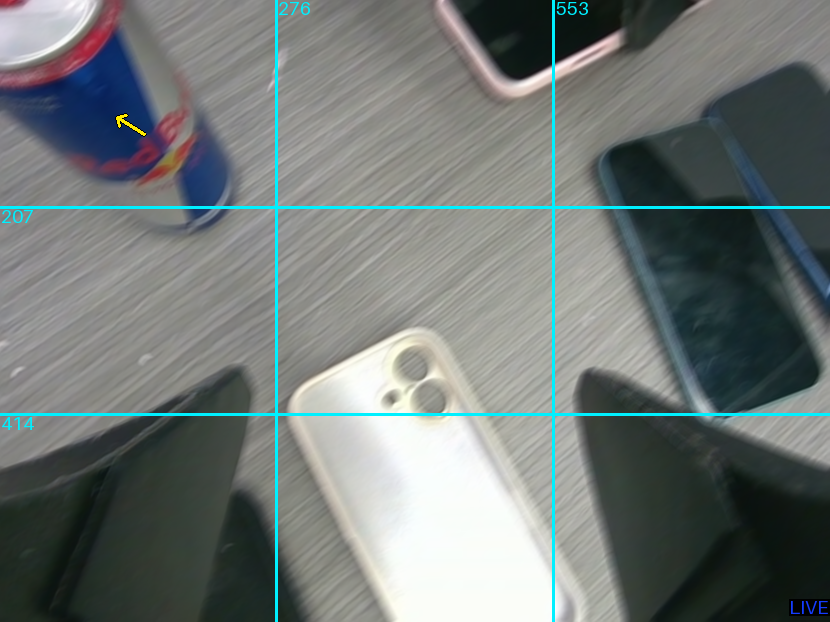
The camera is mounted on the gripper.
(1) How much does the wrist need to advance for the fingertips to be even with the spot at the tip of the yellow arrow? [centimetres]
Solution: Counting only the direction the gripper points, the spot at the tip of the yellow arrow is ahead of the jaw tips by 7.6 cm.
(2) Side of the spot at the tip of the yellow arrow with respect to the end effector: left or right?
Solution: Relative to the gripper, the spot at the tip of the yellow arrow is on the left.
